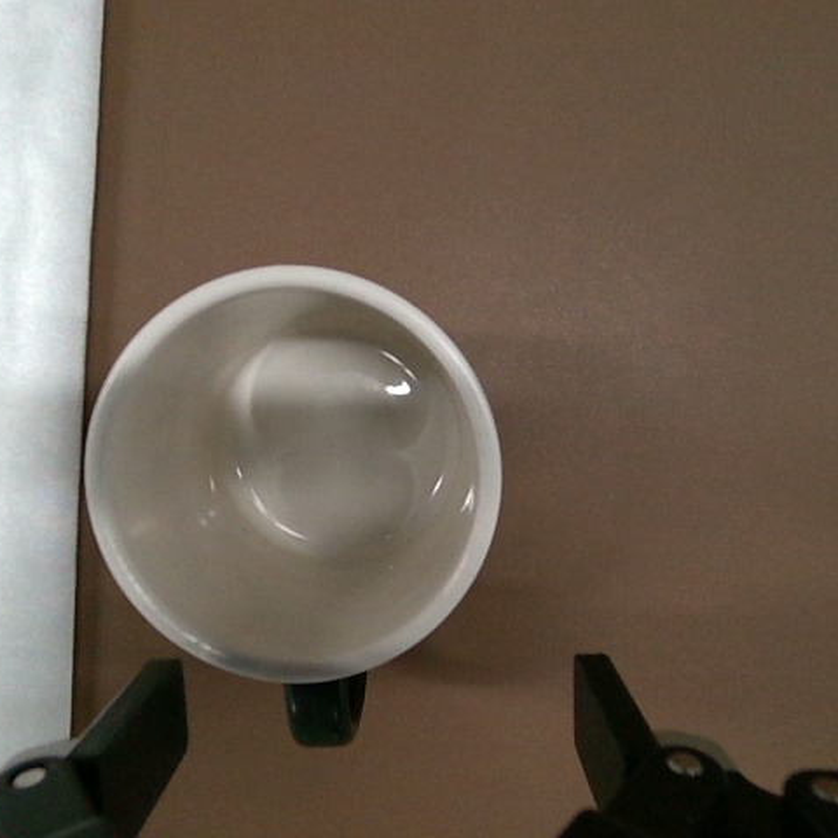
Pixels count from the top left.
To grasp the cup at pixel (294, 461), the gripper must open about 9.8 cm.
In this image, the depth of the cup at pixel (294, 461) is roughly 23.8 cm.
